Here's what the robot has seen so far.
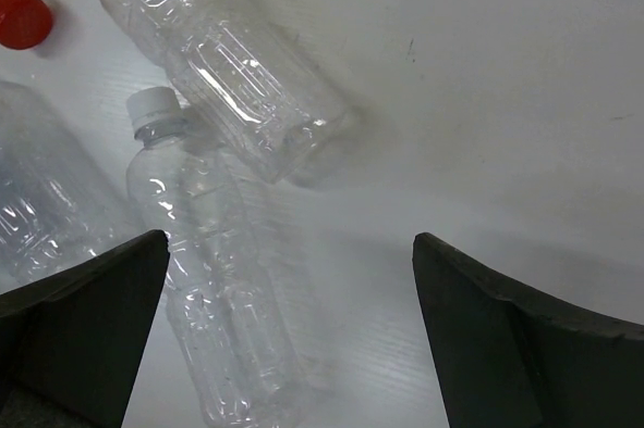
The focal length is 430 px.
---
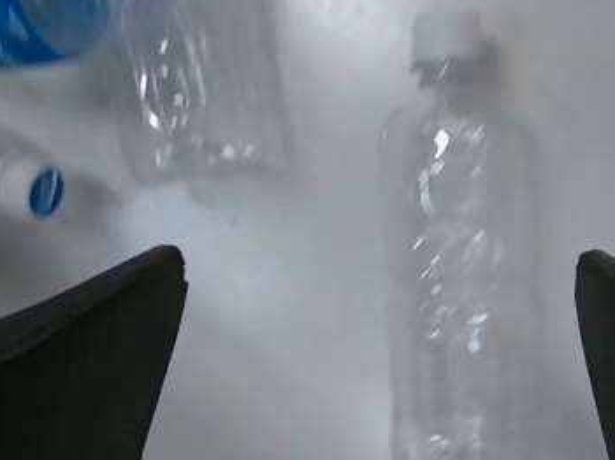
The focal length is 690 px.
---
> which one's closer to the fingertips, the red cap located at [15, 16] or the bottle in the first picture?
bottle
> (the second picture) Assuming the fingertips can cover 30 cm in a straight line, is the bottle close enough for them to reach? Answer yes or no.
Yes
